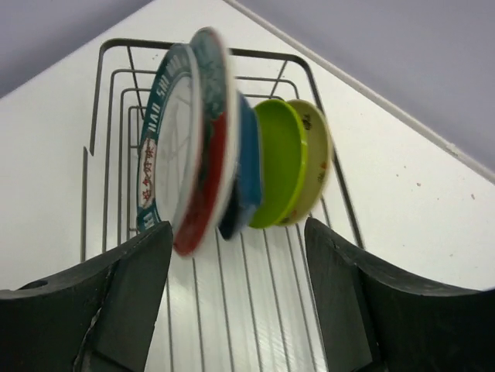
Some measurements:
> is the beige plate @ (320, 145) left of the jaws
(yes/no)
no
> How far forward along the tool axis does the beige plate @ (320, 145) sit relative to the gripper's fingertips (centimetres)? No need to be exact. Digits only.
14
